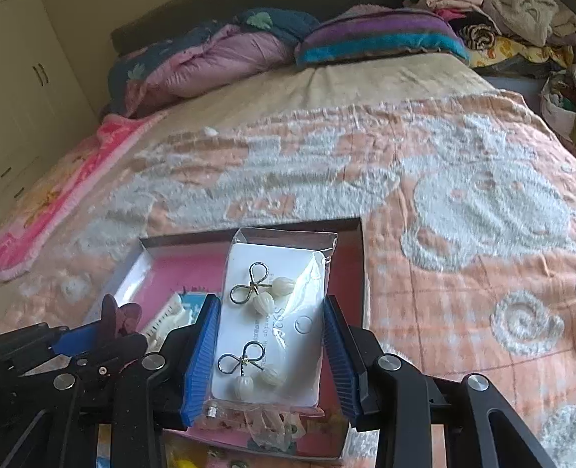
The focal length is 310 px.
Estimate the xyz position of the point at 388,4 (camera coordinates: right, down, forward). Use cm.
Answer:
(61.7, -133.9, 135.7)

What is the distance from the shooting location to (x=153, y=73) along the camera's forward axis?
1.076m

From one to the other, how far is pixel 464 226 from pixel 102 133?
53.80 inches

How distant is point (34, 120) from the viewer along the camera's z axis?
5.785 feet

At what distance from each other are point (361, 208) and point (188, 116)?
33.40 inches

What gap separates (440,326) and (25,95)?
294.3cm

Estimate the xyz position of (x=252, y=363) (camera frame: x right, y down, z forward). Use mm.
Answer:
(-13, 49, 108)

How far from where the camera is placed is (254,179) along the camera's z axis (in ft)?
1.606

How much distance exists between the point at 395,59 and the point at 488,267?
0.891 m

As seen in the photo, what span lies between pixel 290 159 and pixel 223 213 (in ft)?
0.500

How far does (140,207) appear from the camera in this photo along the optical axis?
52.9cm

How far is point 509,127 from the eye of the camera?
411 millimetres

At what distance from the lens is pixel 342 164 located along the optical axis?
458mm

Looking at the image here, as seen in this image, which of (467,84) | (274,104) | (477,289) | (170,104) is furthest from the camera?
(170,104)

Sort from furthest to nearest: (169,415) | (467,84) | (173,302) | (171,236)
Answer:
(467,84) → (171,236) → (173,302) → (169,415)

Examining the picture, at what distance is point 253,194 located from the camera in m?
0.459

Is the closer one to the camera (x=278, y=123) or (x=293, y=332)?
(x=293, y=332)

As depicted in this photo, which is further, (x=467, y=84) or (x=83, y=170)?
(x=83, y=170)

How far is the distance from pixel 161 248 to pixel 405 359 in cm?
33.0

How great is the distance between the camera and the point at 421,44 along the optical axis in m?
0.832

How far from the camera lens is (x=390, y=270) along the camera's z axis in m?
0.288

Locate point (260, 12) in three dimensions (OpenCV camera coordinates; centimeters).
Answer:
(-10.1, -91.7, 102.5)
